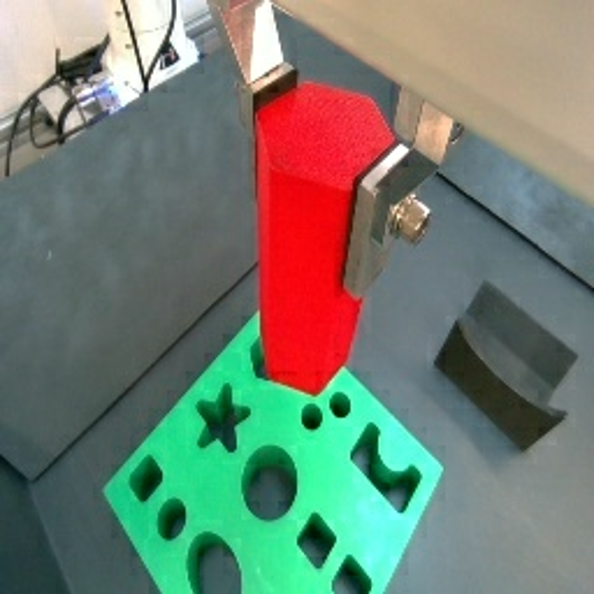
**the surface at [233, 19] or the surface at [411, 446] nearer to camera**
The surface at [233, 19].

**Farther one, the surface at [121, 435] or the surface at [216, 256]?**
The surface at [216, 256].

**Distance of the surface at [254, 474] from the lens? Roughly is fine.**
38 cm.

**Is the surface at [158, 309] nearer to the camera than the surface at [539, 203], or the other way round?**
The surface at [158, 309].

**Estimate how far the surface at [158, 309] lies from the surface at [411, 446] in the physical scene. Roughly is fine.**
31 cm.

